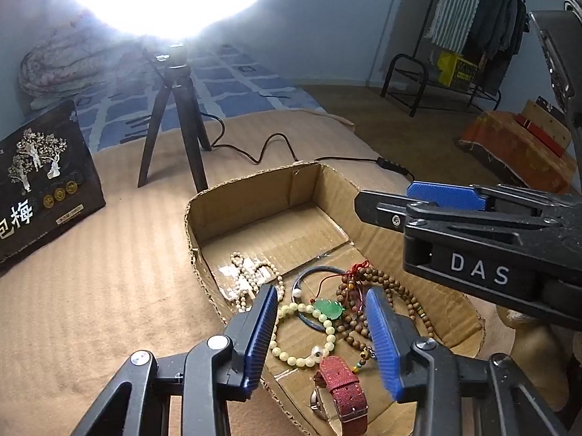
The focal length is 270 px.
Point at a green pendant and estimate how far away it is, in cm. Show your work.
Pixel: (328, 309)
Edge pixels: (314, 300), (341, 314)
Apparent span = √((341 - 314)² + (314 - 300)²) = 30 px
Actual span ≈ 2.8 cm
Distance = focal length × actual span / apparent span = 270 × 2.8 / 30 = 25.2 cm
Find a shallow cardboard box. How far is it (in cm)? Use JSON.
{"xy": [250, 212], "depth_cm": 28.6}
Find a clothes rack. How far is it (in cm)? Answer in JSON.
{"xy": [469, 31], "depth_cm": 141.9}
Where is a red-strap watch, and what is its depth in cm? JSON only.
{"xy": [344, 393], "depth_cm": 14.0}
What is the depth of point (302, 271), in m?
0.27
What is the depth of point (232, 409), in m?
0.17
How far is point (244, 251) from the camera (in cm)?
26.6
